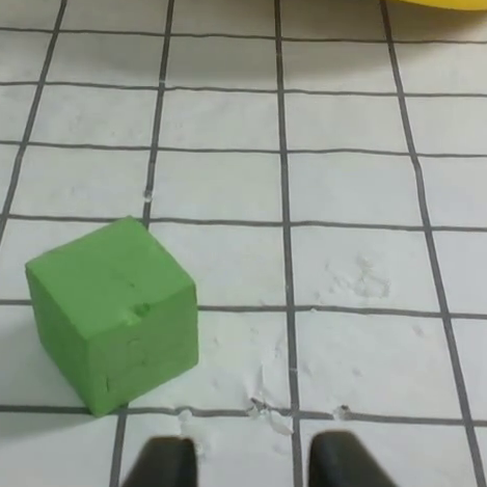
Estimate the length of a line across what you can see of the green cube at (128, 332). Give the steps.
Physical span ≈ 4.8 cm
Edges: (76, 239), (158, 385)
Span in the image = sqrt((158 - 76)^2 + (385 - 239)^2) = 167 px
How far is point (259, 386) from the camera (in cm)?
27.2
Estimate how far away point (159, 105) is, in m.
0.37
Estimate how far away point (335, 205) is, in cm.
33.1
